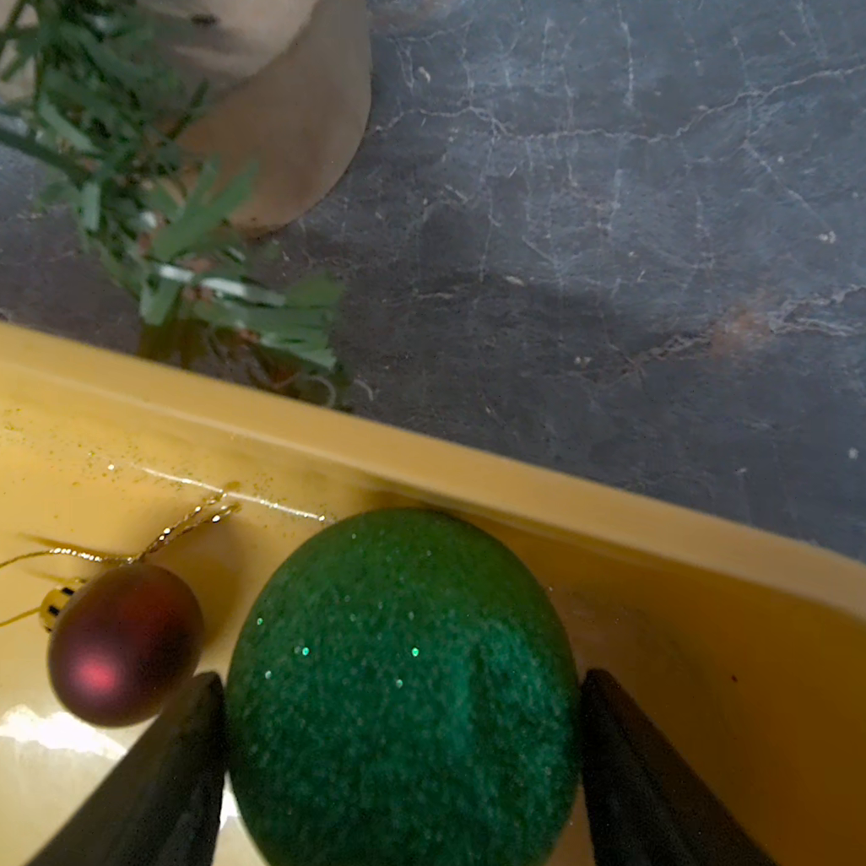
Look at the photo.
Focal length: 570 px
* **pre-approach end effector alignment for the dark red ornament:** 5 centimeters to the left; 0 centimeters up.
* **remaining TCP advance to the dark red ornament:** 1 centimeter.
